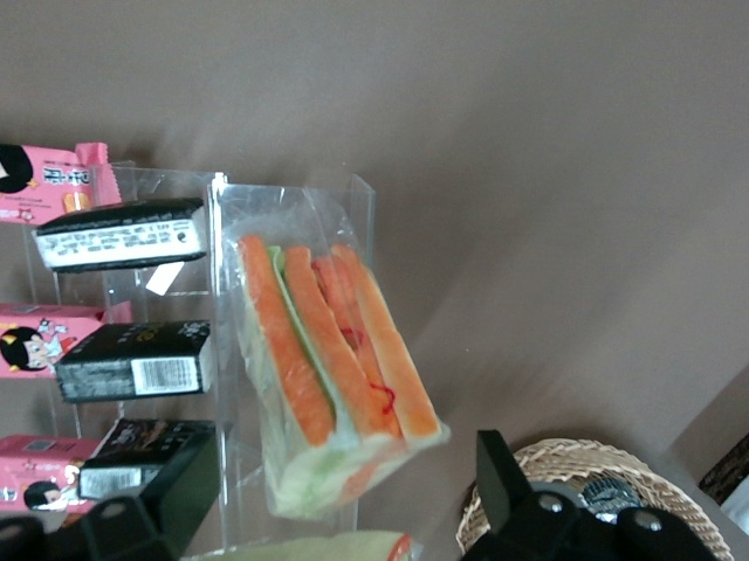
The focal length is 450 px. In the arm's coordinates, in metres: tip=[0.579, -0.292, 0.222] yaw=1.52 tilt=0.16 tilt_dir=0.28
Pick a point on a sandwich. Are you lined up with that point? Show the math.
Sandwich: at (335, 374)
Where the gripper would land: (351, 435)
Error right in the picture ≈ -0.005 m
Error up in the picture ≈ 0.019 m
Picture right, in the arm's axes = (cos(yaw), sin(yaw)) = (cos(1.52), sin(1.52)) = (0.051, 0.999)
Picture up, in the arm's axes = (-sin(yaw), cos(yaw)) = (-0.999, 0.051)
Move = error right × picture right + error up × picture up = -0.005 × (0.051, 0.999) + 0.019 × (-0.999, 0.051) = (-0.019, -0.004) m
New position = tip + move = (0.579, -0.292) + (-0.019, -0.004) = (0.560, -0.296) m
Length of the move = √((-0.019)² + (-0.004)²) = 0.019 m
Lined up (within 0.02 m)? 0.019 < 0.02, so yes
